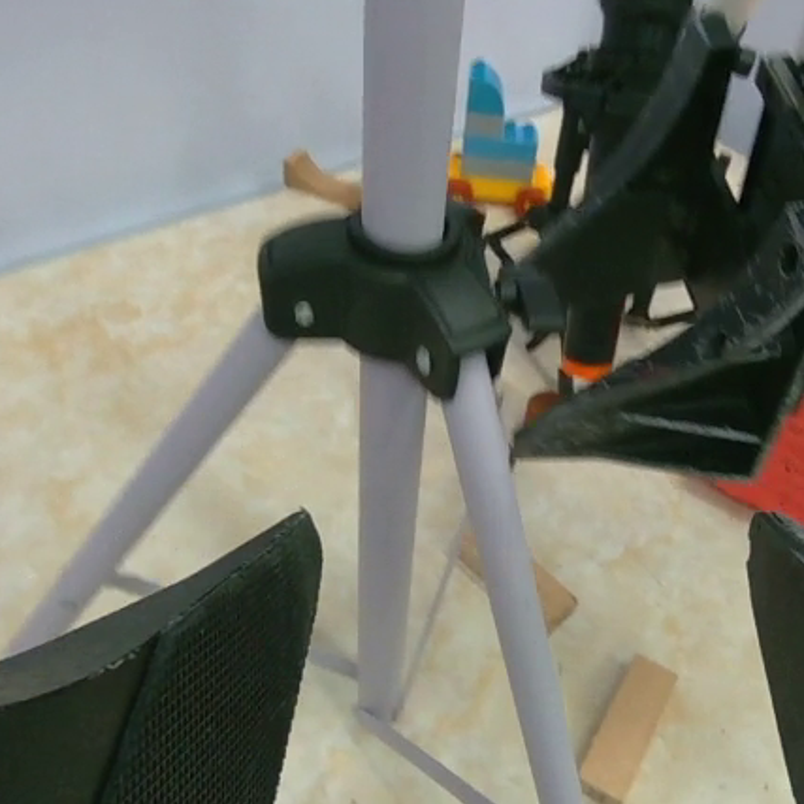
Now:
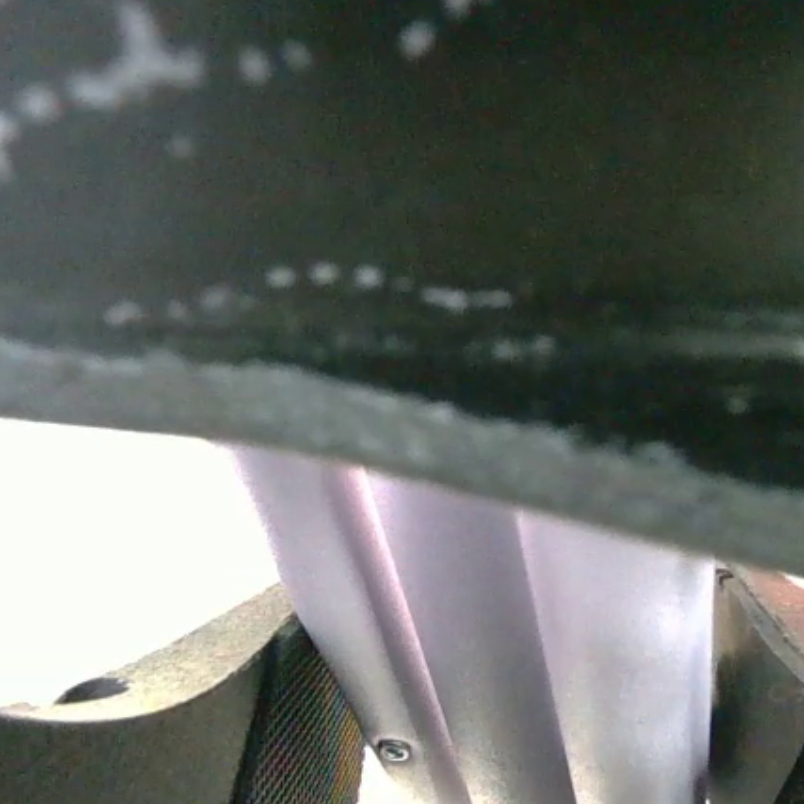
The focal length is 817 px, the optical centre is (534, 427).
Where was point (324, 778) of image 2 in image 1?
on the gripper
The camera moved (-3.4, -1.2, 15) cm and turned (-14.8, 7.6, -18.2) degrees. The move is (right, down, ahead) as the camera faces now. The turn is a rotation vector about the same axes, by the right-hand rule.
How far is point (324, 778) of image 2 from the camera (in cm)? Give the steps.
Match in image 1: it moves with the camera, so can't triangulate
Estimated depth: about 7.8 cm
